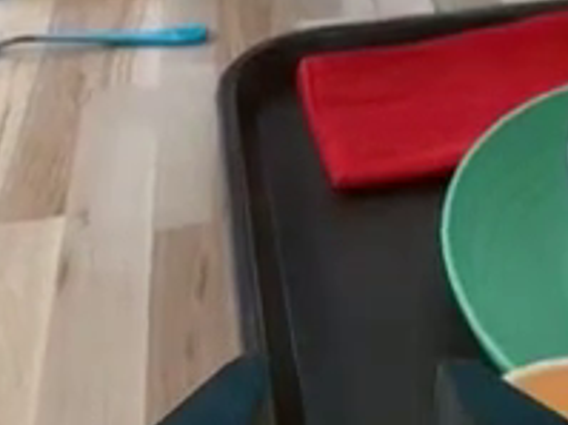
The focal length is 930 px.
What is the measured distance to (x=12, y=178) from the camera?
1.625 ft

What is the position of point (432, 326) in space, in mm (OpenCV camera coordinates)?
(62, 48, 385)

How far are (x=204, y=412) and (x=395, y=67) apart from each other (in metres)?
0.457

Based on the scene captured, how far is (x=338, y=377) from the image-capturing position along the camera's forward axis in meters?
0.367

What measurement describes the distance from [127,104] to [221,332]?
20.1cm

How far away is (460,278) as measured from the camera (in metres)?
0.355

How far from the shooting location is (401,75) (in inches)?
20.53

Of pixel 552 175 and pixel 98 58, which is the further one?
pixel 98 58

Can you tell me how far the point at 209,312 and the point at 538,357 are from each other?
0.141 m

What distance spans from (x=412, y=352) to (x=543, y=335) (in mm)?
52

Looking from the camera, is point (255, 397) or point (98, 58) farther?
point (98, 58)

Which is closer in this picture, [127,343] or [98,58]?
[127,343]

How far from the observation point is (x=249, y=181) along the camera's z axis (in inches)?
17.80

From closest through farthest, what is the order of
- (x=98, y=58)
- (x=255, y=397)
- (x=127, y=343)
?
(x=255, y=397) < (x=127, y=343) < (x=98, y=58)

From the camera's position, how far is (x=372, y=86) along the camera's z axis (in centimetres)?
51.5

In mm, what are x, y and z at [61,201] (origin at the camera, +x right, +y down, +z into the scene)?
(-114, -6, 476)

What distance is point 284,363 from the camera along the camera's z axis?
0.367 m

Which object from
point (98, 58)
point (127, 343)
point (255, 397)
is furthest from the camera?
point (98, 58)

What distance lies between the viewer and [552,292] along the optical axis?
1.259 feet

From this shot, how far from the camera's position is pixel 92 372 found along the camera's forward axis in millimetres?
382

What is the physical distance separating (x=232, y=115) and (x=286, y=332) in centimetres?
15.1

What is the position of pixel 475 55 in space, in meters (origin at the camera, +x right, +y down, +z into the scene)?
(0.109, -0.089, 0.530)

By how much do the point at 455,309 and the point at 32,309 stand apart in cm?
18.7
